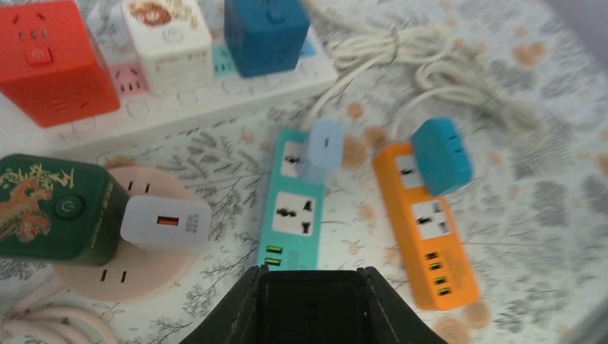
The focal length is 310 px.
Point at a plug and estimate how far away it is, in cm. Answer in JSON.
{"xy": [165, 222], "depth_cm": 19.0}
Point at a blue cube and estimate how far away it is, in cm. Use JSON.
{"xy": [267, 24], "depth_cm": 25.3}
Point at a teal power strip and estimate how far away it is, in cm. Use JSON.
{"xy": [287, 251], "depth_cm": 24.9}
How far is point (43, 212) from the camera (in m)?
0.167
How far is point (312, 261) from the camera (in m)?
0.250
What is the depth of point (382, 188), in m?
0.319
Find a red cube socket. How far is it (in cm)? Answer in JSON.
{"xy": [56, 82], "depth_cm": 20.5}
